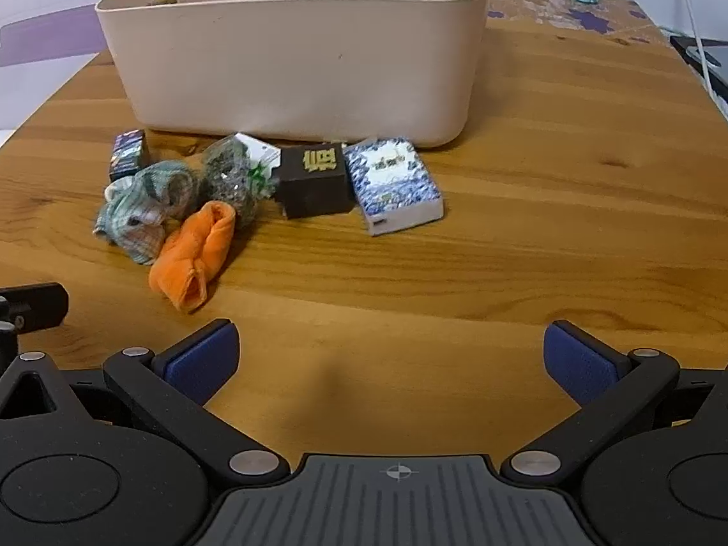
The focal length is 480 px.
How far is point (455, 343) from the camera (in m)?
0.233
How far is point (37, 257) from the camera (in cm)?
26.4
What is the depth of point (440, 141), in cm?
33.3
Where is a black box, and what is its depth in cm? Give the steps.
Location: (313, 184)
Edges: (278, 183), (349, 176)
Apparent size = sqrt((349 - 278)**2 + (183 - 176)**2) = 71 px
True size ~ 4.3 cm
Depth = focal length * true size / apparent size = 480 * 4.3 / 71 = 29.1 cm
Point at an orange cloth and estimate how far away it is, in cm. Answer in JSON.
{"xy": [193, 254], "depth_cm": 24.4}
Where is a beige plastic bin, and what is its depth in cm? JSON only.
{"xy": [306, 35], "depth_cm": 27.1}
